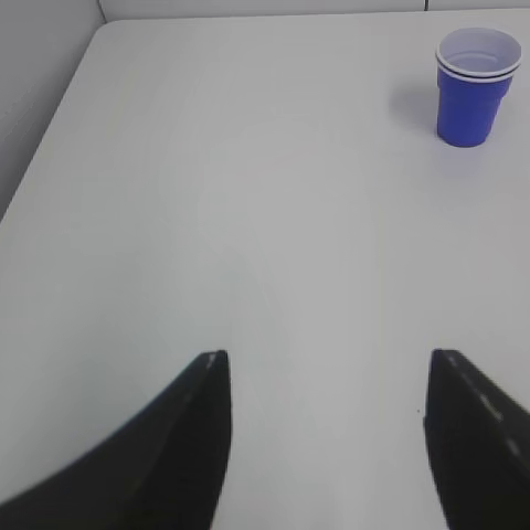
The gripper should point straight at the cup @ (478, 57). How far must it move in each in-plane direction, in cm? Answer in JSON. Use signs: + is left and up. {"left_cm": -14.0, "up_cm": 5.5}
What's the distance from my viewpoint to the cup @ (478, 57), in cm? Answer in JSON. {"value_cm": 49.5}
